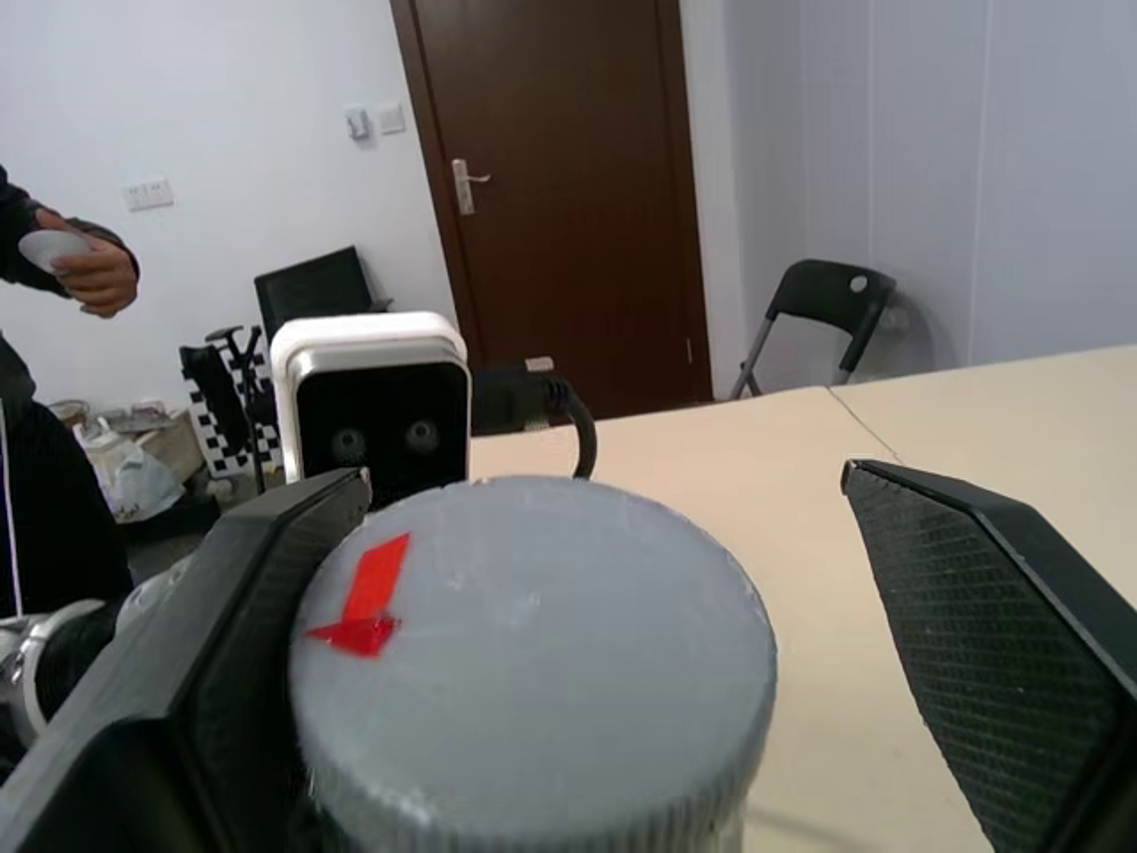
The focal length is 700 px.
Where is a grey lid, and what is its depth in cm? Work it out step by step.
Location: (565, 693)
Endpoints: (290, 664), (775, 664)
Size in pixels = 775 - 290 = 485 px
True size ≈ 4.6 cm
Depth = focal length * true size / size in pixels = 700 * 4.6 / 485 = 6.6 cm
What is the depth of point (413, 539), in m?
0.08
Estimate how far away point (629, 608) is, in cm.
6.9
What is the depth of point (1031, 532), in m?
0.07
